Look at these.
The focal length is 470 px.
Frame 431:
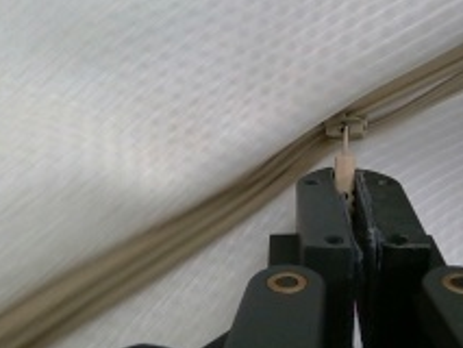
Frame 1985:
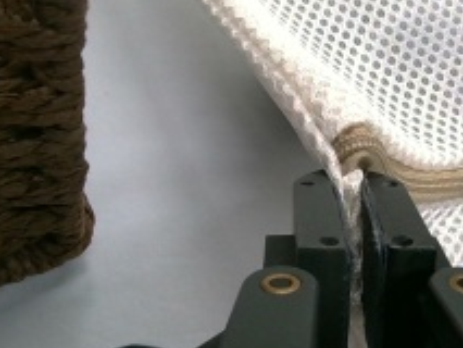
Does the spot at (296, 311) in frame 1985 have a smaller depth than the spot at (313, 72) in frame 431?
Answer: yes
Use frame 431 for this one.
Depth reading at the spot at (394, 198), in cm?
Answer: about 8.7 cm
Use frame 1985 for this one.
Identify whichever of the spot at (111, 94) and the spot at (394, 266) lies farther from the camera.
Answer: the spot at (111, 94)
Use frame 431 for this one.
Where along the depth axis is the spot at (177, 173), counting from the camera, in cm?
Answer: about 13.0 cm
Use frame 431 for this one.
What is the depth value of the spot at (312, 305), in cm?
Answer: about 6.5 cm
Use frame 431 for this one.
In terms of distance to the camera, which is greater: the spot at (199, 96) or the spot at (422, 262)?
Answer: the spot at (199, 96)
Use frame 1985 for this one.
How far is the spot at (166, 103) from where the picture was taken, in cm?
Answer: about 17.5 cm
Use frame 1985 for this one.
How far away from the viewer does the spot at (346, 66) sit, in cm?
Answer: about 13.2 cm
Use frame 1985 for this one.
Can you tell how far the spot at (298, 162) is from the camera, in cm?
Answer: about 17.0 cm
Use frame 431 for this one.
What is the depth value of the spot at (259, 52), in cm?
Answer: about 13.3 cm
